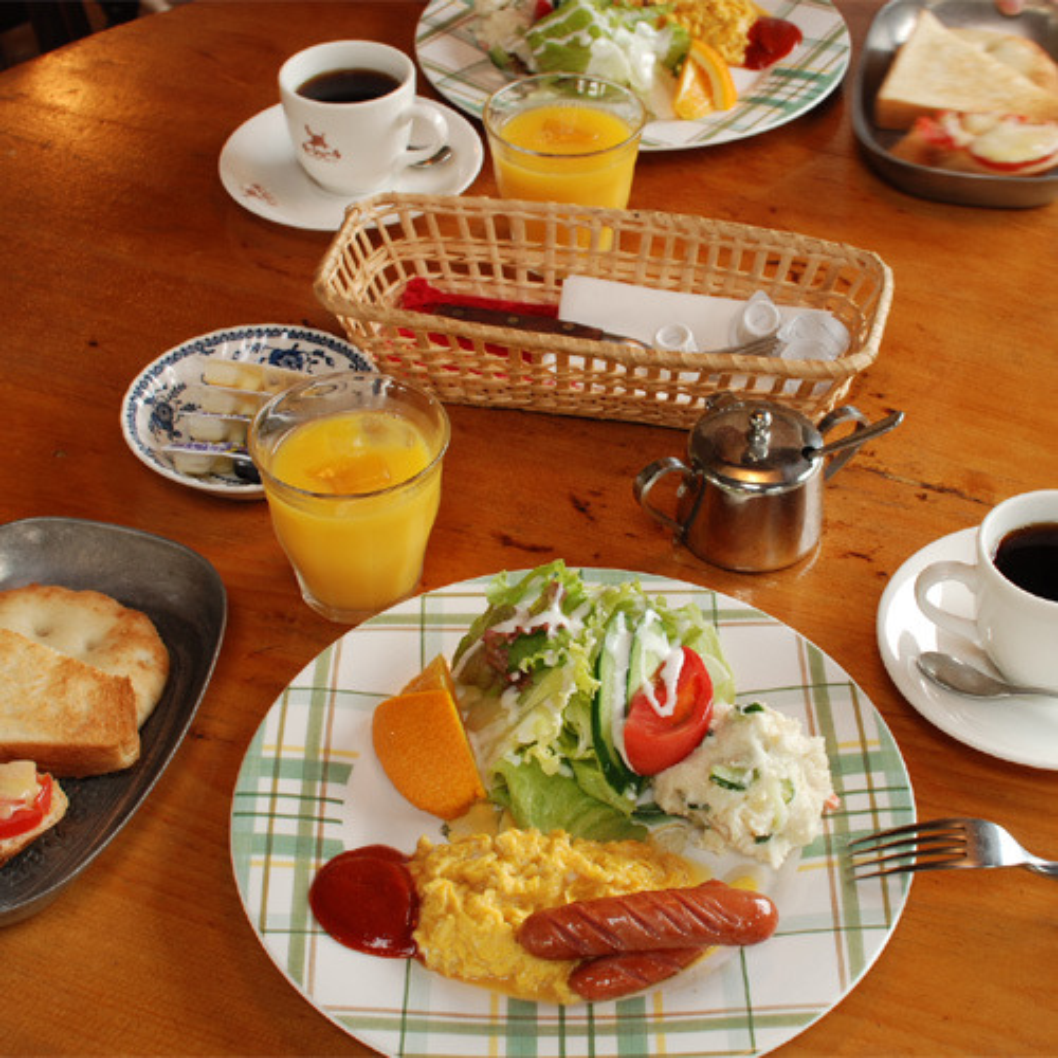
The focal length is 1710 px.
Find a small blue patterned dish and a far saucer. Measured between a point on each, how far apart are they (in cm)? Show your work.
Small blue patterned dish: pixel (183, 390), depth ~ 81.9 cm
Far saucer: pixel (307, 199), depth ~ 94.7 cm
Difference in the image plane ~ 12.4 cm
Depth difference = 94.7 - 81.9 = 12.8 cm
Straight-line distance = sqrt(difference in the image plane**2 + depth difference**2) = sqrt(12.4**2 + 12.8**2) = 17.8 cm
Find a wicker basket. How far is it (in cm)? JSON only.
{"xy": [595, 252], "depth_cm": 85.8}
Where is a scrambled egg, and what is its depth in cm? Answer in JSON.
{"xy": [515, 891], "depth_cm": 62.4}
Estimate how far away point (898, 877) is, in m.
0.633
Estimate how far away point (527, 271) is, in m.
0.882
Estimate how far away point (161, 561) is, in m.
0.750
